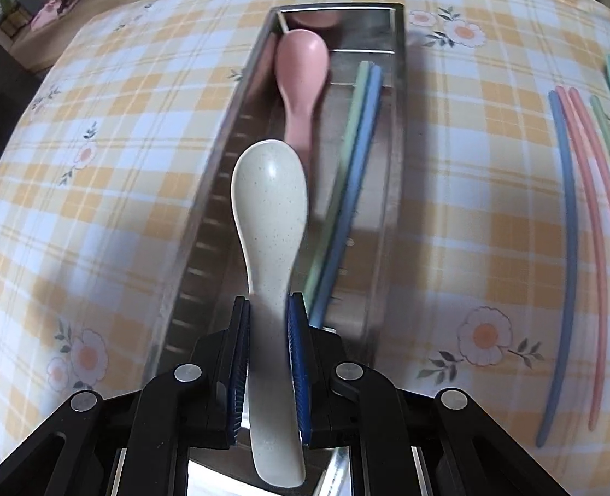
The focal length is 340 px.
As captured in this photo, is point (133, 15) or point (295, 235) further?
point (133, 15)

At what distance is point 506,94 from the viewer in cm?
19.0

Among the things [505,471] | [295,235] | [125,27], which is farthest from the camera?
[125,27]

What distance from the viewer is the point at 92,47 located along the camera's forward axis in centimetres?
32.7

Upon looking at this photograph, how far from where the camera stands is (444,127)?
19.1 centimetres

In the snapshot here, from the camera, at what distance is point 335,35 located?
0.214 meters

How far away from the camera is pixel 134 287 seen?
0.196 m

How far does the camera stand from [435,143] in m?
0.189

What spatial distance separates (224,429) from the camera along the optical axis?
0.204 ft

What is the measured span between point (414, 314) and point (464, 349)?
3.3 cm

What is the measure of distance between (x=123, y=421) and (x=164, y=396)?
0.51 inches

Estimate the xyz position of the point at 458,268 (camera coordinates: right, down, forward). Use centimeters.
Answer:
(8.1, 1.1, 16.5)

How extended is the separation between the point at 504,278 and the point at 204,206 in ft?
0.524

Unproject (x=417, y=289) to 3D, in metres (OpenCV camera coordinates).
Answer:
(0.058, 0.021, 0.166)

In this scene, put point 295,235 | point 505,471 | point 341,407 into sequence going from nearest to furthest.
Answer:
point 505,471 < point 341,407 < point 295,235

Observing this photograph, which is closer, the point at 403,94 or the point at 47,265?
the point at 403,94

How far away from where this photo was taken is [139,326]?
18.7cm

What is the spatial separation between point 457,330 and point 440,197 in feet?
0.238

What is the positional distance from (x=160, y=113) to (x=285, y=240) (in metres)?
0.183

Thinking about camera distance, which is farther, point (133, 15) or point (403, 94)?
point (133, 15)

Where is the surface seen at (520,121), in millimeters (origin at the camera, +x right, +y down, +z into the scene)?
(147, -81, 182)

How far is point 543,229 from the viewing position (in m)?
0.160

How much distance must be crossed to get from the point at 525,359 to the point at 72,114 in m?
0.436
